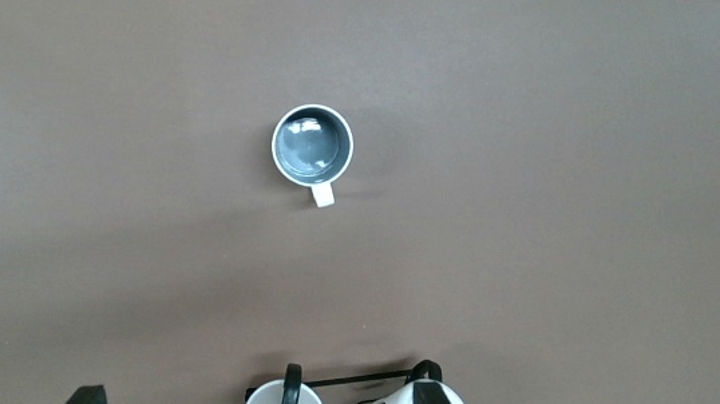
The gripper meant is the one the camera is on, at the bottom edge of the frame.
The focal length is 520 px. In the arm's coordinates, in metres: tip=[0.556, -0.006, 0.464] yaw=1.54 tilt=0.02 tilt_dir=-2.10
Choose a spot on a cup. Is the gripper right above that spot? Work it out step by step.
Cup: pixel (311, 142)
Where the gripper would land: (288, 212)
Offset right in the image ≈ 0.026 m
Offset up in the image ≈ 0.083 m
Image right, in the arm's axes = (cos(yaw), sin(yaw)) = (cos(1.54), sin(1.54)) = (0.031, 1.000)
Image up, in the arm's axes = (-sin(yaw), cos(yaw)) = (-1.000, 0.031)
Move = offset right × image right + offset up × image up = 0.026 × (0.031, 1.000) + 0.083 × (-1.000, 0.031) = (-0.082, 0.029) m
New position = tip + move = (0.556, -0.006) + (-0.082, 0.029) = (0.474, 0.023) m
Length of the move = √((-0.082)² + 0.029²) = 0.087 m
Lined up (within 0.02 m)? 0.087 ≥ 0.02, so no
